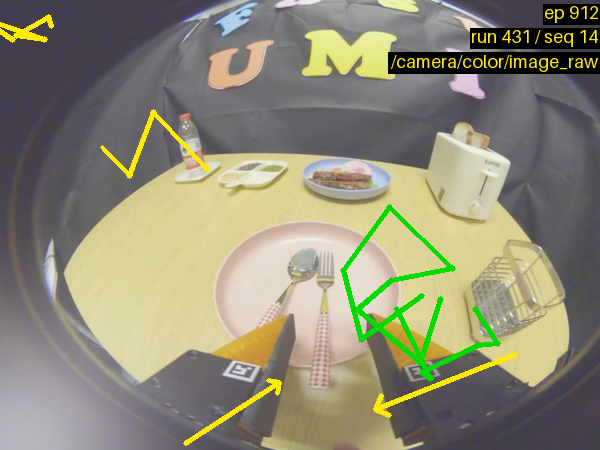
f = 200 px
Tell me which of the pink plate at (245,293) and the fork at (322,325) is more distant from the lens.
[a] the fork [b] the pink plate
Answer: b
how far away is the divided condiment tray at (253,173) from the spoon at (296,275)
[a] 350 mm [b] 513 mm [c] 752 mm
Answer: a
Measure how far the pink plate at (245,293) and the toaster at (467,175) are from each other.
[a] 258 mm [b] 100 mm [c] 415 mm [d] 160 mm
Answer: c
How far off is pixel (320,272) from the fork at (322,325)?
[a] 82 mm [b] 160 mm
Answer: a
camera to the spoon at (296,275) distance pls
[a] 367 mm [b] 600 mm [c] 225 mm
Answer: c
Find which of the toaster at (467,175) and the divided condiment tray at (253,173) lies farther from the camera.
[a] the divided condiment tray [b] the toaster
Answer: a
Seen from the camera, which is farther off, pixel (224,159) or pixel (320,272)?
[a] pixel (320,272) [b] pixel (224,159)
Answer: b
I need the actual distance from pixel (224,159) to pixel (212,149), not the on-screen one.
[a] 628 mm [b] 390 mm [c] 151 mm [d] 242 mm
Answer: d
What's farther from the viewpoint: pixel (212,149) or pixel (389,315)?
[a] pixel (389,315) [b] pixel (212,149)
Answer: b
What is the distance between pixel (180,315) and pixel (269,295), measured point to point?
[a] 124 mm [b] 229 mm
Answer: a
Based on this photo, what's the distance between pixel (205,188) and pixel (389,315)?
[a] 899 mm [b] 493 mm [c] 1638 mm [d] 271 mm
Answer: b
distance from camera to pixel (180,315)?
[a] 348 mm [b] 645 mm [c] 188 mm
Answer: c
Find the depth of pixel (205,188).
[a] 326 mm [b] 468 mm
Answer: b
